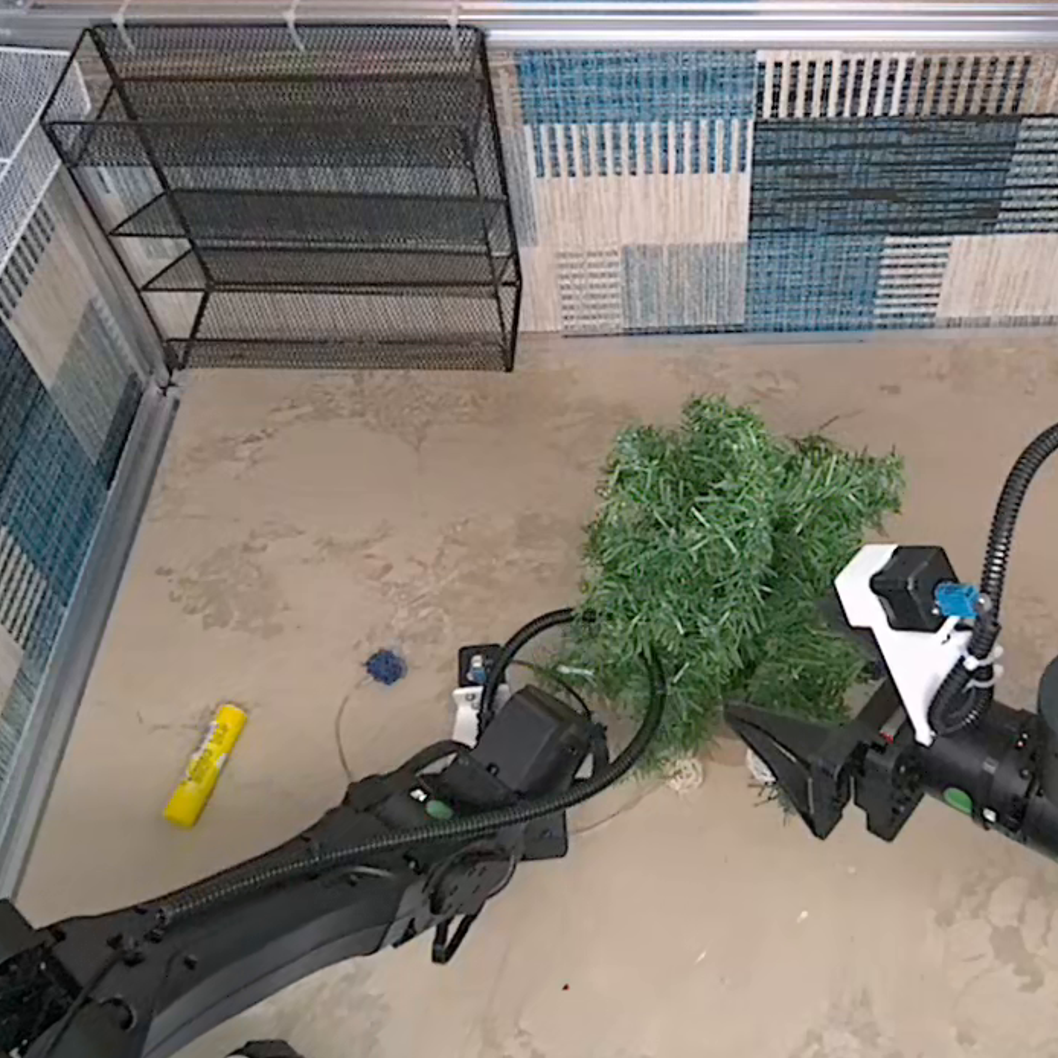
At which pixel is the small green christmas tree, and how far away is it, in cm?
(718, 535), 64.1 cm
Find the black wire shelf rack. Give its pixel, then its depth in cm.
(272, 195), 113.1 cm
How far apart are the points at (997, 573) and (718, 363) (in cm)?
72.5
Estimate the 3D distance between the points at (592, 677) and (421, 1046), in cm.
27.9
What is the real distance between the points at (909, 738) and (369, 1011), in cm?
50.0
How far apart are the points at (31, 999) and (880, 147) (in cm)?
93.8
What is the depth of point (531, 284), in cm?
121.7
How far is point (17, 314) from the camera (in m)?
1.02
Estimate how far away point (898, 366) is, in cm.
121.7
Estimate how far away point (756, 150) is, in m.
1.10
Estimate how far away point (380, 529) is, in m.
1.09
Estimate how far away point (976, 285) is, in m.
1.24
